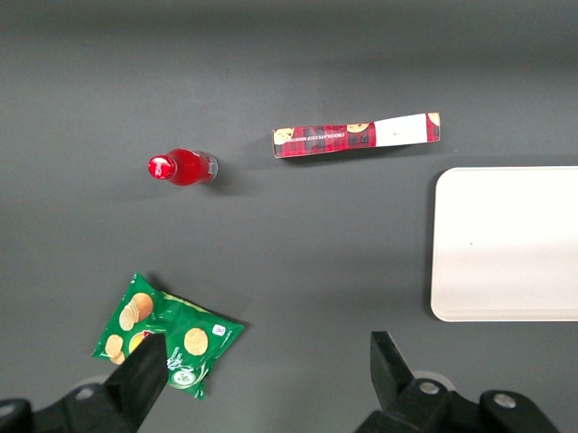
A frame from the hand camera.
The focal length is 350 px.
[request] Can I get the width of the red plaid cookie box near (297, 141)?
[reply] 0.034 m.
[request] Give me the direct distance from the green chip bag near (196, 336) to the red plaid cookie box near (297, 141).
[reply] 0.353 m.
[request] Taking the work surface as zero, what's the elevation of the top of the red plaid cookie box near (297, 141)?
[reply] 0.087 m.
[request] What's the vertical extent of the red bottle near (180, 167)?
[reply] 0.177 m.
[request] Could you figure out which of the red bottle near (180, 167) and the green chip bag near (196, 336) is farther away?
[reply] The green chip bag.
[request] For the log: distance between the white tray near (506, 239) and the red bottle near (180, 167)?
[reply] 0.535 m.
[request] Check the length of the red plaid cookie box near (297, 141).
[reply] 0.233 m.
